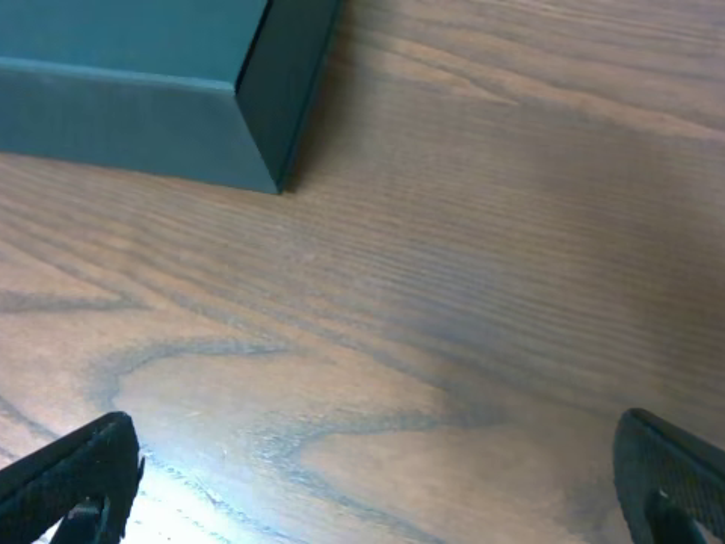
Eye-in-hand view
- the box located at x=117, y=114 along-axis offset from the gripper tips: 161 mm
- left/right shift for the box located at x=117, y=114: Left by 117 mm
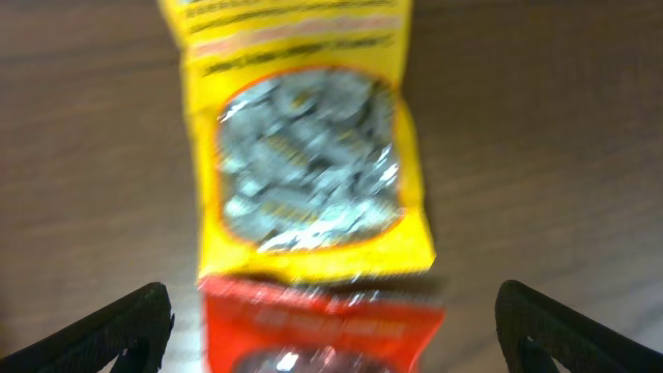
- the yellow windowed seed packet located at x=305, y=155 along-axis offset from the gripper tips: 60 mm
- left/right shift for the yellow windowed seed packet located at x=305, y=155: Left by 10 mm
